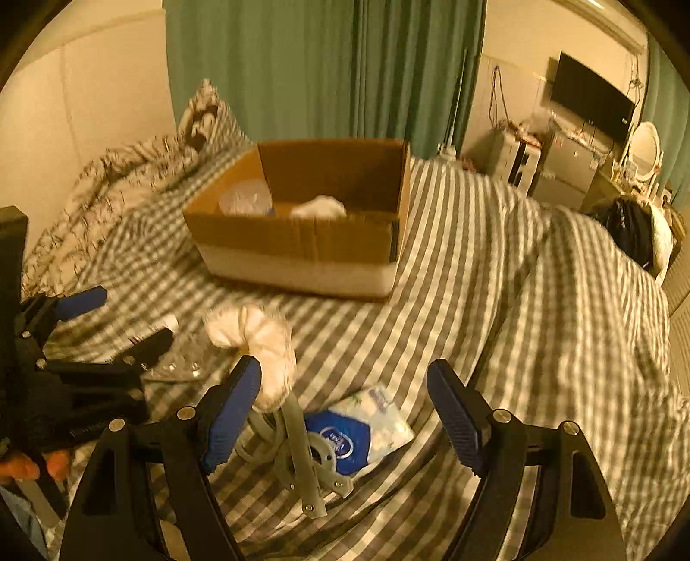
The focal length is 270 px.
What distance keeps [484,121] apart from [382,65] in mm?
876

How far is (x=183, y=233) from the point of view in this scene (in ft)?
1.214

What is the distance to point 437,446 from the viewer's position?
17.7 centimetres

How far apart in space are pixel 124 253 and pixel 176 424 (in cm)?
40.0

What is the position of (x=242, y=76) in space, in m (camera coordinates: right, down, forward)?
(-0.419, -0.870, 0.762)

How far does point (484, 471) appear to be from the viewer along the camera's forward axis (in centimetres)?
5.6

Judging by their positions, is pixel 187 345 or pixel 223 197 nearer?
pixel 187 345

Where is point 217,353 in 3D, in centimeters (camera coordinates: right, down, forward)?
(-11.4, 5.6, 21.5)

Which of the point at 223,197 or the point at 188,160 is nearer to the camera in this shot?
the point at 223,197

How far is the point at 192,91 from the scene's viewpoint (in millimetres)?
593

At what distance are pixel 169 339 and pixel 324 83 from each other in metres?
1.783

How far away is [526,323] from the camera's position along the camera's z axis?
0.761ft

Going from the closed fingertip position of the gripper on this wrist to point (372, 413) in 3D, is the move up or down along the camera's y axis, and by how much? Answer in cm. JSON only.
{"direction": "down", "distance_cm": 5.2}

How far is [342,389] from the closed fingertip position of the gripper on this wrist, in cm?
9.0

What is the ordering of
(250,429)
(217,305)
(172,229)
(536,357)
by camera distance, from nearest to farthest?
(250,429), (536,357), (217,305), (172,229)

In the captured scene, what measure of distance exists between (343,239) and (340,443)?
15.5 cm

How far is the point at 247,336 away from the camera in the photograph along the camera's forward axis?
187 millimetres

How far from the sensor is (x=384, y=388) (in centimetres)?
19.2

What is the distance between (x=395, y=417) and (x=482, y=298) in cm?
16.8

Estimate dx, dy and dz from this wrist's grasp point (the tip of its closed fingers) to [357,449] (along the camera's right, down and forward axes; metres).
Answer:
(0.007, 0.073, 0.031)

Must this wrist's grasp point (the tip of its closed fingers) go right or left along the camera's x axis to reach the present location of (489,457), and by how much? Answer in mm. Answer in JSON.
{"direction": "right", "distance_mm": 41}

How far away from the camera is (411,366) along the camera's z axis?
0.765 ft

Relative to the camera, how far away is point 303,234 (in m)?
0.216

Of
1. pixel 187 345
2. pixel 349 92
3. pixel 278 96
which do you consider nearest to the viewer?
pixel 187 345

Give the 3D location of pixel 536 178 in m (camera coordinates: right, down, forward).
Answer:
(1.229, -0.722, 1.273)

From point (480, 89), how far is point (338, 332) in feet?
6.837

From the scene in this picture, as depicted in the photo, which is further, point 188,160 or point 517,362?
point 188,160
